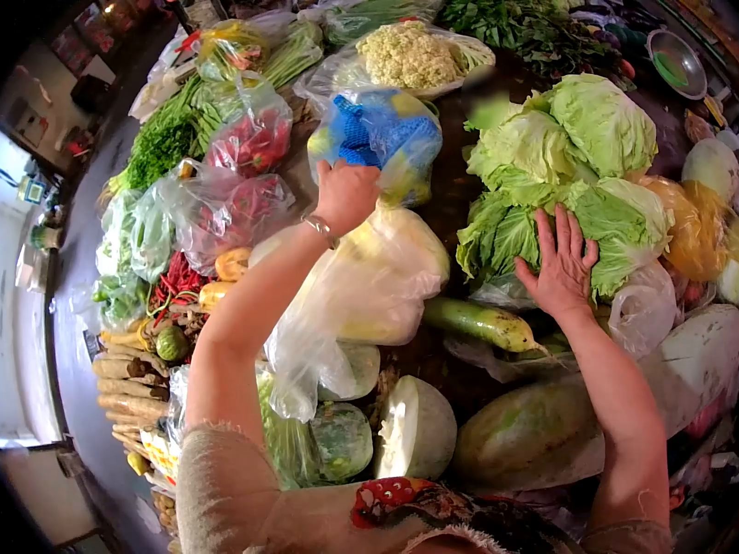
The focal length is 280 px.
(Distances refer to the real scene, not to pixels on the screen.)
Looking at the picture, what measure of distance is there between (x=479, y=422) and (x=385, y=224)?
351mm

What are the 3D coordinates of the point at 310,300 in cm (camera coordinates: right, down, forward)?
(-8.4, 3.3, 39.8)

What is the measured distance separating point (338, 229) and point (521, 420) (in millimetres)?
355

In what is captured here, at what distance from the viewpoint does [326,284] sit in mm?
401

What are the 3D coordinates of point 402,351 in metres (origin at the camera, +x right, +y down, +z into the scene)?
(0.057, 0.132, 0.487)

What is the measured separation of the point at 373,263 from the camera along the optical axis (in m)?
0.419

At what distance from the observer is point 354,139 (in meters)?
0.481

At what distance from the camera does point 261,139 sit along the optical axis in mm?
555

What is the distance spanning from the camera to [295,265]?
0.326 meters

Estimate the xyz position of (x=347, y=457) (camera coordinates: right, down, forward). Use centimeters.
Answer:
(-3.9, 27.1, 36.6)

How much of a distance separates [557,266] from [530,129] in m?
0.221

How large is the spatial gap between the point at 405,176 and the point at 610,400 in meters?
0.445

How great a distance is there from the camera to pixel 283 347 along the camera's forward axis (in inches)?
14.26

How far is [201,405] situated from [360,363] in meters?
0.259

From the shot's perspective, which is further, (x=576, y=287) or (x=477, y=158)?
(x=477, y=158)

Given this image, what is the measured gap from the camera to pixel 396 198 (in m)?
0.456

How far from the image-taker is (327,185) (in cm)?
36.7

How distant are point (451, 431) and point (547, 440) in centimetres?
14.1

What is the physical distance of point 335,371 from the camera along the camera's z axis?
0.378 m
